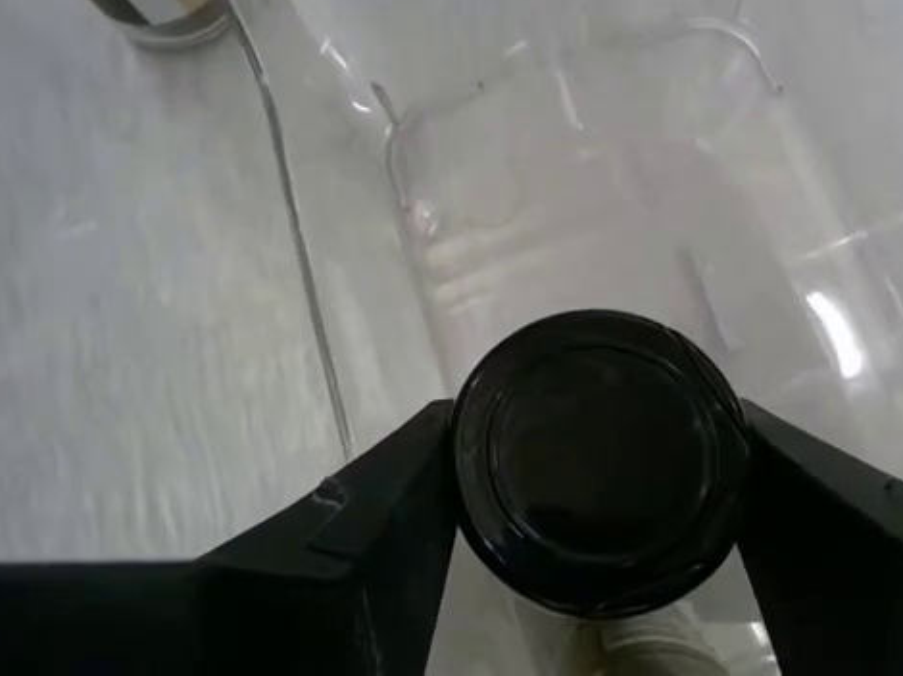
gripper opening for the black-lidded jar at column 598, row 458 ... 4.2 cm
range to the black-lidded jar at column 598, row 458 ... 9.0 cm
